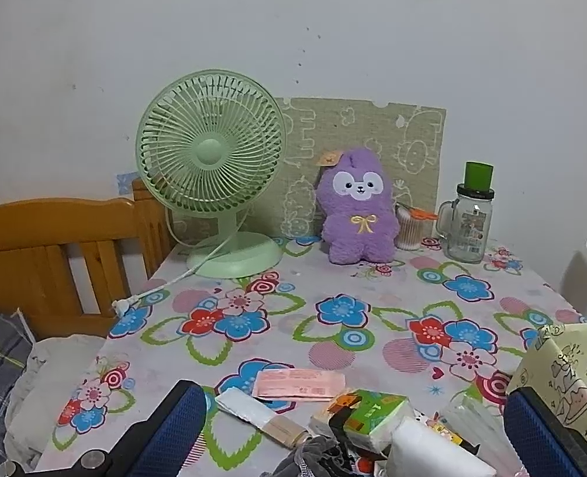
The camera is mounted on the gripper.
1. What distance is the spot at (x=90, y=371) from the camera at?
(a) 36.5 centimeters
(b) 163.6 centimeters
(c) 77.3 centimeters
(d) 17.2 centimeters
a
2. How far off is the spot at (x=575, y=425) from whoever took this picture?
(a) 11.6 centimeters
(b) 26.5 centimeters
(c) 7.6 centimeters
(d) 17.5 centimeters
d
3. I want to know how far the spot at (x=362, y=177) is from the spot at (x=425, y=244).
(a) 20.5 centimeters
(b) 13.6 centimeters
a
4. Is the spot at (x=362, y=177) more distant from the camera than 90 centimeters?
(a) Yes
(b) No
b
